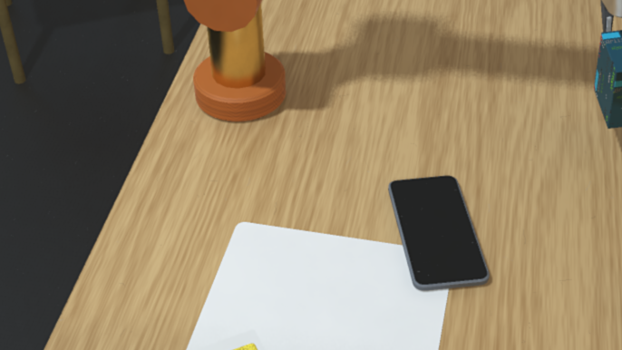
distance camera pixel 617,74 -> 1.067 m
In three-dimensional space, how far apart are pixel 50,161 and the box at 614,81? -> 1.515 m
Depth reading at the phone at 437,233? -> 1.051 m
Distance of pixel 319,286 from the lens? -> 1.011 m
how far away is pixel 608,43 from the phone at 437,233 -> 0.280 m
Give me the difference in range between pixel 586,40 and the box at 614,81, the first being farther. -> 0.245 m
camera to pixel 50,161 distance pls -> 2.286 m
Quick one: depth of pixel 608,43? -> 1.095 m
